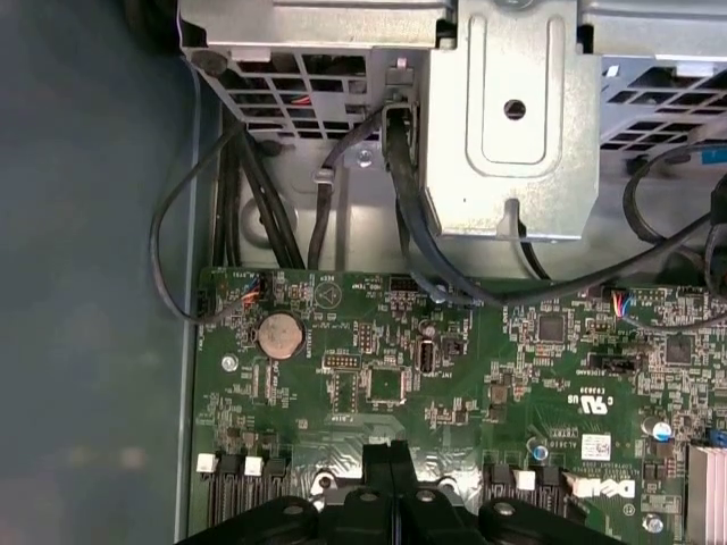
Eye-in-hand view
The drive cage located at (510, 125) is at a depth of 4.9 in.
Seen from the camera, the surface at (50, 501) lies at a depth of 4.7 in.
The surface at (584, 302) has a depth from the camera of 8.1 in.
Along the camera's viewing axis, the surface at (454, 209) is 4.9 in out.
